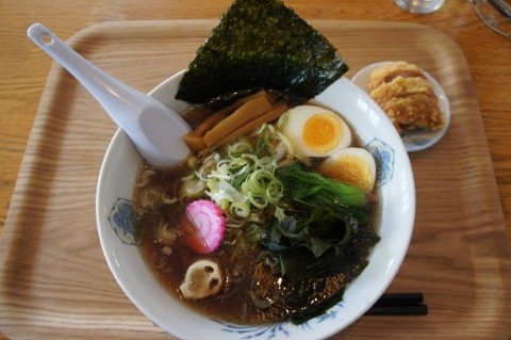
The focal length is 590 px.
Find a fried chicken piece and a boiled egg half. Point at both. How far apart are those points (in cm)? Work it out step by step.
Fried chicken piece: at (406, 97), depth ≈ 49.8 cm
Boiled egg half: at (314, 131), depth ≈ 46.3 cm
Gap across the image ≈ 8.7 cm
Depth gap = 49.8 - 46.3 = 3.5 cm
Straight-line distance = √(gap across the image² + depth gap²) = √(8.7² + 3.5²) = 9.4 cm
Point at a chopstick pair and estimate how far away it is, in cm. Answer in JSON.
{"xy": [399, 305], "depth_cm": 43.3}
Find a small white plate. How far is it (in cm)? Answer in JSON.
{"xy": [419, 134], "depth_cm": 50.3}
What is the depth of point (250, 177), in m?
0.44
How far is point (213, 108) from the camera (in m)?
0.48
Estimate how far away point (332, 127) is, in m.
0.46
